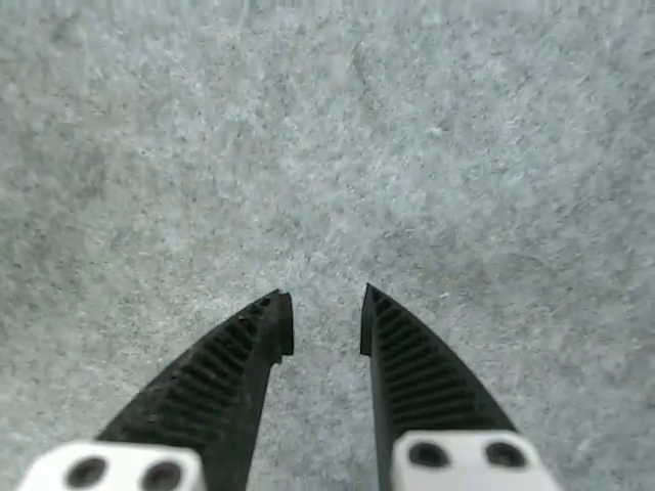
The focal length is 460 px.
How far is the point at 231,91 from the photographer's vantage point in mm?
160

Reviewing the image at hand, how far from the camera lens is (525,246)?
179mm

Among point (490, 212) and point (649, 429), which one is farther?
point (649, 429)

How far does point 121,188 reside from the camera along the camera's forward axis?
0.566ft

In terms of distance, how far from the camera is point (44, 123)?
165 mm

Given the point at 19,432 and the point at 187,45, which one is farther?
the point at 19,432

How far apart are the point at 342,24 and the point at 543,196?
0.312ft

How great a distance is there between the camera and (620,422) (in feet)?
0.680

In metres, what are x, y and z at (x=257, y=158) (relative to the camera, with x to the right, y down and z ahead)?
(-0.023, -0.029, 0.168)

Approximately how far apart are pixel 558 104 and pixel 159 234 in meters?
0.152

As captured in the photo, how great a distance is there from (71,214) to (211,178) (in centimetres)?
5.6

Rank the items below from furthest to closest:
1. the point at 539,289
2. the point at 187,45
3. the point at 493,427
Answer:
the point at 539,289
the point at 187,45
the point at 493,427

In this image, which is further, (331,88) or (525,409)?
(525,409)

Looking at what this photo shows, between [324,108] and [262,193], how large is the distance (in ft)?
0.125

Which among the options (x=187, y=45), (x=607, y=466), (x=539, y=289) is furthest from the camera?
(x=607, y=466)

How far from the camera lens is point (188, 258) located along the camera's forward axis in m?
0.182

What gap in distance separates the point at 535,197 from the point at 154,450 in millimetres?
152

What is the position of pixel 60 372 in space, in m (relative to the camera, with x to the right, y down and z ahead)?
(-0.113, 0.058, 0.201)

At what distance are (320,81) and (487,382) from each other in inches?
5.58

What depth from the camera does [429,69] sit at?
6.21 inches

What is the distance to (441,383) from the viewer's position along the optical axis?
9.4 cm

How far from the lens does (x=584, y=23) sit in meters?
0.152

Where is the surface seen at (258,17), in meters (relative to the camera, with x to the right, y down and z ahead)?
(-0.021, -0.072, 0.152)
